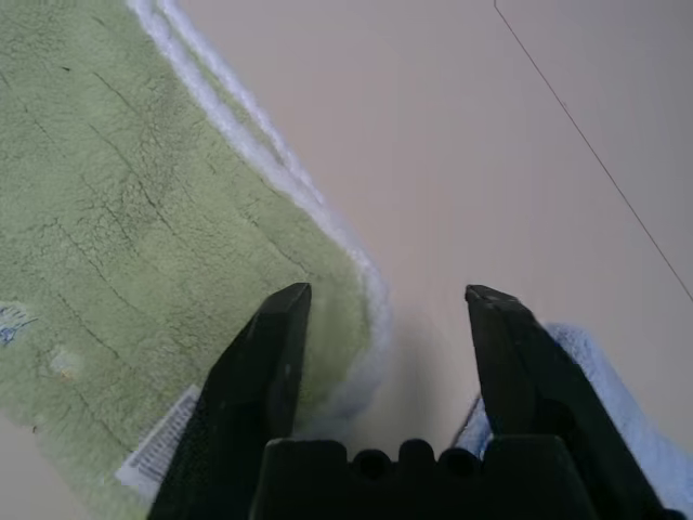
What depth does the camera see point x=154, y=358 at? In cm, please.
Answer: Roughly 12.7 cm from the viewpoint.
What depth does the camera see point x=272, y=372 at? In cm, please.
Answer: Roughly 8.2 cm from the viewpoint.
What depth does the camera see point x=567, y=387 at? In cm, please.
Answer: Roughly 7.9 cm from the viewpoint.
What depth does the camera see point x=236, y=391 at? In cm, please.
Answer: Roughly 7.8 cm from the viewpoint.
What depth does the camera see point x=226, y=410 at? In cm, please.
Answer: Roughly 7.4 cm from the viewpoint.
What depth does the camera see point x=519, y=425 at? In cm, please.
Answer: Roughly 8.6 cm from the viewpoint.
